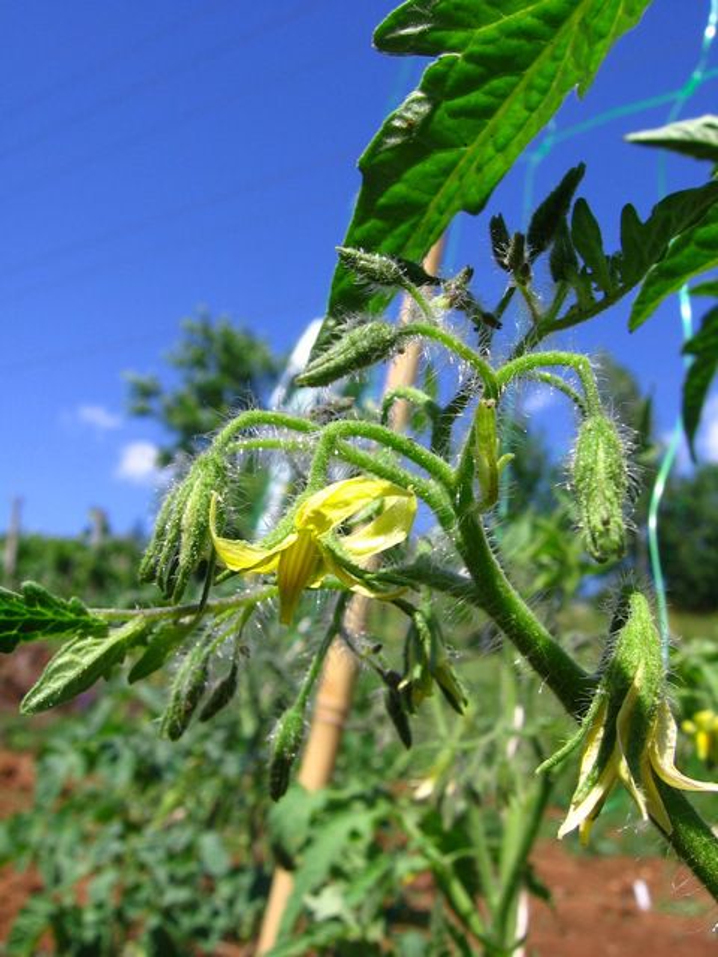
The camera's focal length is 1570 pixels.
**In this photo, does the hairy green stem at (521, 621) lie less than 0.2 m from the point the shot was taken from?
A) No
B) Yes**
B) Yes

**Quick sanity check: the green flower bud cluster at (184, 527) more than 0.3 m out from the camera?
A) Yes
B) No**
B) No

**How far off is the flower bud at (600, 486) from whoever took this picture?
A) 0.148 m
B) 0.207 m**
A) 0.148 m

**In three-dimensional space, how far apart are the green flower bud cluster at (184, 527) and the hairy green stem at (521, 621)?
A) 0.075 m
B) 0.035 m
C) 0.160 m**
B) 0.035 m

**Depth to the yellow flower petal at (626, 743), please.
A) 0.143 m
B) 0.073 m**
A) 0.143 m

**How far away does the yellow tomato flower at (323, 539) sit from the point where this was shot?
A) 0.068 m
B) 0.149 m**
B) 0.149 m

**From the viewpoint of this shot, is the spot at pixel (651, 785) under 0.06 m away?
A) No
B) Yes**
A) No

